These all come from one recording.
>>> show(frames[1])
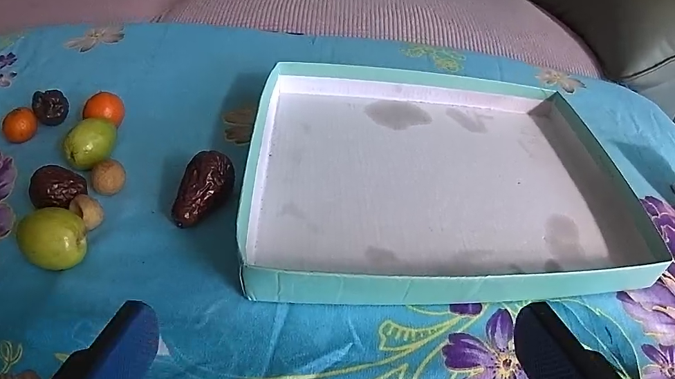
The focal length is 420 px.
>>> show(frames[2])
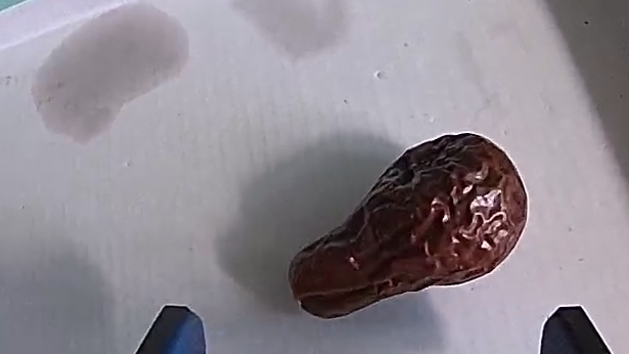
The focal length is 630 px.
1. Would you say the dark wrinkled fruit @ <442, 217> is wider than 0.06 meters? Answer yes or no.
No
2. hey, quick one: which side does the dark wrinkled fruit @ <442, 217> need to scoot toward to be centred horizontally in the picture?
Left
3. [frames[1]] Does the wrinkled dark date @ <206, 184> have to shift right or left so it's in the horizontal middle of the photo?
Right
